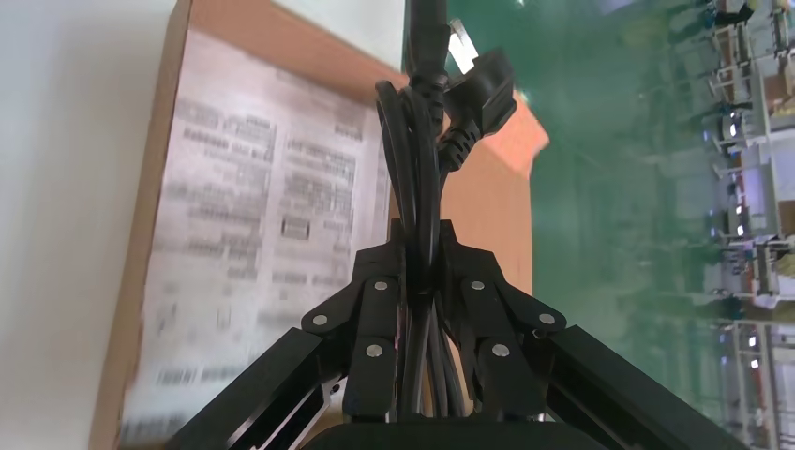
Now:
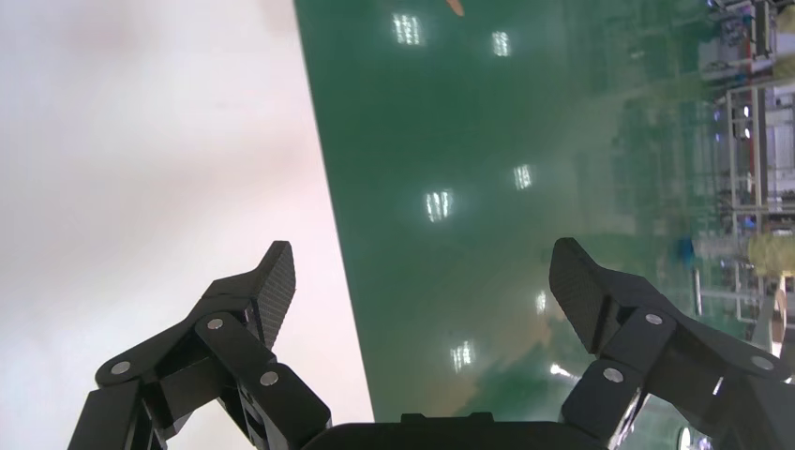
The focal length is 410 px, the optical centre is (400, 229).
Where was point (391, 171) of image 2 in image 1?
out of view
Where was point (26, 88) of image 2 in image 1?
out of view
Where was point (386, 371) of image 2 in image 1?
out of view
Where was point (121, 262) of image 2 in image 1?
out of view
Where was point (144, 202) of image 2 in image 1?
out of view
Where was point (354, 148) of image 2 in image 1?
out of view
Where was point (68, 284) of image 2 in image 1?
out of view
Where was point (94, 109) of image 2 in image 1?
out of view
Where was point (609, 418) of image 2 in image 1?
on the gripper
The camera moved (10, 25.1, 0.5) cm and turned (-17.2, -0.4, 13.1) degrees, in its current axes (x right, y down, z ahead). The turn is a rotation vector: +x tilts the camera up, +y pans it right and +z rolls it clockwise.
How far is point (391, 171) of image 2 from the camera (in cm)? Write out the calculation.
Match in image 1: out of view, so can't triangulate
Depth by eye: about 41.6 cm
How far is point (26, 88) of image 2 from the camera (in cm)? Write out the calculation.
Match in image 1: out of view, so can't triangulate
Depth by eye: about 21.1 cm
